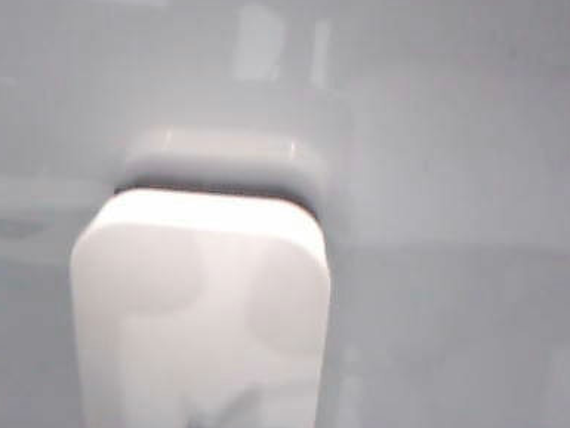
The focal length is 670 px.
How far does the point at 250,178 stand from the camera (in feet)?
0.507

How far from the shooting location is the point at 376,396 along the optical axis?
19.4cm

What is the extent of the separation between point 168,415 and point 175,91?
0.277ft

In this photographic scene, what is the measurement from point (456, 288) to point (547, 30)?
66mm

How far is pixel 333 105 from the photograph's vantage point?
14.4cm

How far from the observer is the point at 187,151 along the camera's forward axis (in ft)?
0.498

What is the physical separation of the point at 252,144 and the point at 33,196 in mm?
56

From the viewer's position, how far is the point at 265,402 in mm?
168

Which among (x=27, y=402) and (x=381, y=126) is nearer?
(x=381, y=126)

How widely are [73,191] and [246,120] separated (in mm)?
47

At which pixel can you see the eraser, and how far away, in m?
(200, 354), 0.159 m

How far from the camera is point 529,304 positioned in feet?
0.560

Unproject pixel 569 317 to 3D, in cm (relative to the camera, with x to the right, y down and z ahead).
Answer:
(7.0, 2.6, 17.1)

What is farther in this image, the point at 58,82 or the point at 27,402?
the point at 27,402

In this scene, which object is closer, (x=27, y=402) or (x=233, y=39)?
(x=233, y=39)

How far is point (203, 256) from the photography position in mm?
145

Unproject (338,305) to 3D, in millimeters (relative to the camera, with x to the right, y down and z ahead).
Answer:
(14, 24, 177)

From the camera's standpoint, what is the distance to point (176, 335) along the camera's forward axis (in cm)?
15.6
